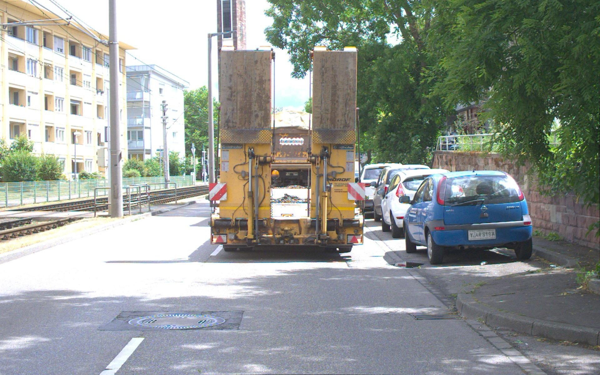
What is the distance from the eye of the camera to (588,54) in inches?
351

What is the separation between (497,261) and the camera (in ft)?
56.4

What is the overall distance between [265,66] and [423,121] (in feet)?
80.0

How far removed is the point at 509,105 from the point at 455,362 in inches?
98.7

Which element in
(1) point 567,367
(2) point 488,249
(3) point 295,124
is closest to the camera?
(1) point 567,367

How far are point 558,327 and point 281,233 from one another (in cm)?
841

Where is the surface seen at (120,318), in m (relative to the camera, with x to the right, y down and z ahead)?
(-1.82, 1.38, 10.98)

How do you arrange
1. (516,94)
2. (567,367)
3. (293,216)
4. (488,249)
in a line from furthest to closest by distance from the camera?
(293,216), (488,249), (516,94), (567,367)

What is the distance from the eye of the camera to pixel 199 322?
35.0ft

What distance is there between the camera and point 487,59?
9.56 m

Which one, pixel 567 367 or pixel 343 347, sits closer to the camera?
pixel 567 367

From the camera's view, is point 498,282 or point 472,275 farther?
point 472,275

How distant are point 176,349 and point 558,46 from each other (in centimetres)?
421

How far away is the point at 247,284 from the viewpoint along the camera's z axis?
14.1 m

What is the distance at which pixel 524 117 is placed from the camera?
32.5 feet

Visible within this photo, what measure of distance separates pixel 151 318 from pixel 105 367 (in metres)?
2.81

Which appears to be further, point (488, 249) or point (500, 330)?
point (488, 249)

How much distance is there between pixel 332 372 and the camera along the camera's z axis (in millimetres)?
8216

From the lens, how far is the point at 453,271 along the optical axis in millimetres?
16000

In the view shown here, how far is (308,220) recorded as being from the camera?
17443 millimetres

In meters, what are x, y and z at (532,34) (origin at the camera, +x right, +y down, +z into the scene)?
(2.09, -1.32, 9.57)

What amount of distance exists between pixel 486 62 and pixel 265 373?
138 inches

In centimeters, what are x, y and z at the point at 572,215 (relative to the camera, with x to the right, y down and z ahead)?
(472, 54, 1839)
